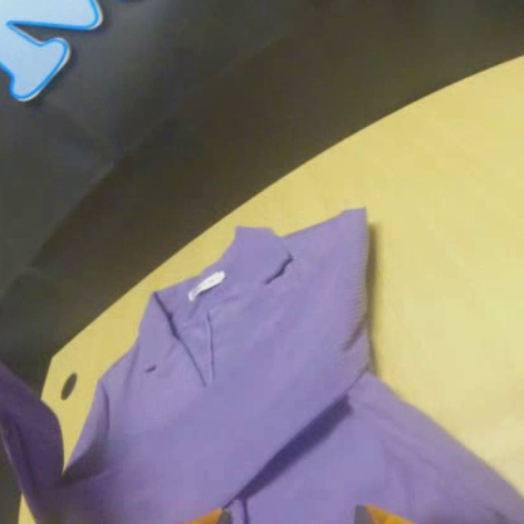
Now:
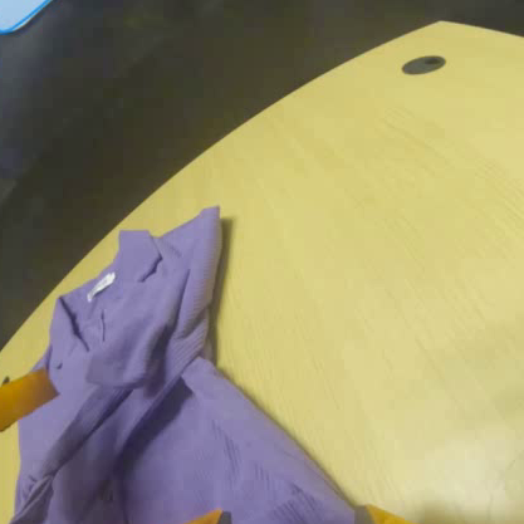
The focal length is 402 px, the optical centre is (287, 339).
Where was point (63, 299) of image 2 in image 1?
[157, 296]
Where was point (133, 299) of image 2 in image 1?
[256, 302]
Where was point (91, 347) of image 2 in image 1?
[193, 350]
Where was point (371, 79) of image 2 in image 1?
[498, 96]
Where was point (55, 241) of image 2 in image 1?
[148, 233]
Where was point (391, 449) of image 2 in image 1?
out of view
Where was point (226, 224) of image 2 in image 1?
[373, 229]
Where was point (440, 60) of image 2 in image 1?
out of view
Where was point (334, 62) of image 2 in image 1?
[459, 75]
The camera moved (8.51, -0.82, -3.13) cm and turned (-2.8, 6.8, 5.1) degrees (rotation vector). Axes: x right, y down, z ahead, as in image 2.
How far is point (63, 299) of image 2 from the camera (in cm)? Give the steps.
Match in image 1: (157, 296)
Lens distortion: too large to triangulate
Estimated depth ≈ 52.8 cm
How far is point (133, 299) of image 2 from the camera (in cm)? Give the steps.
Match in image 1: (256, 302)
Lens distortion: too large to triangulate
Estimated depth ≈ 40.9 cm
